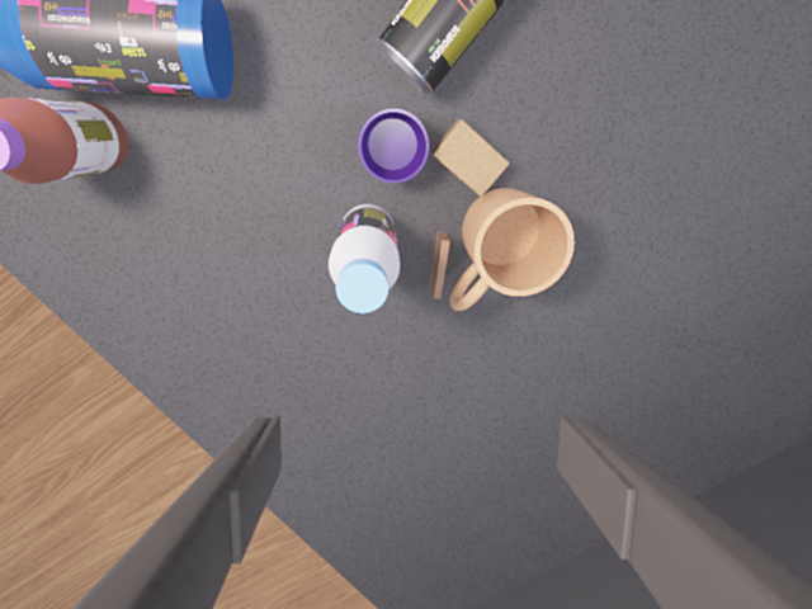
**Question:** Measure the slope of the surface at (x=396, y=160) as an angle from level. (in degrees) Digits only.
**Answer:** 1

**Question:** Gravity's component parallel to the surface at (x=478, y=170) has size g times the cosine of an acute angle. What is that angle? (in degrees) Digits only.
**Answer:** 90

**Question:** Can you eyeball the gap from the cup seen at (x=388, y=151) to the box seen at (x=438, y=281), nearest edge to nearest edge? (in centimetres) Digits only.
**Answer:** 5.8

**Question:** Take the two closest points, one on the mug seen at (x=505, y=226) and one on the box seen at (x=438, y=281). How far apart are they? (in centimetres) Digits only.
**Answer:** 0.8

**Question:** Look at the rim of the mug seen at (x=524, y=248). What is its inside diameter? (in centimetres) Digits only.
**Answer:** 6.8

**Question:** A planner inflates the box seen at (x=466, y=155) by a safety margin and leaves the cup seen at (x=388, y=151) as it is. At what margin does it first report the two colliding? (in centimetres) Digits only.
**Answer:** 0.7

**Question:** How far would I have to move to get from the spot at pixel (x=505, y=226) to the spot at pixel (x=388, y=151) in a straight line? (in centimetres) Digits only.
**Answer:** 12.1

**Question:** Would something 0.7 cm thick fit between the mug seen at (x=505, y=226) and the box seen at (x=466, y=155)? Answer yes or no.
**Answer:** no

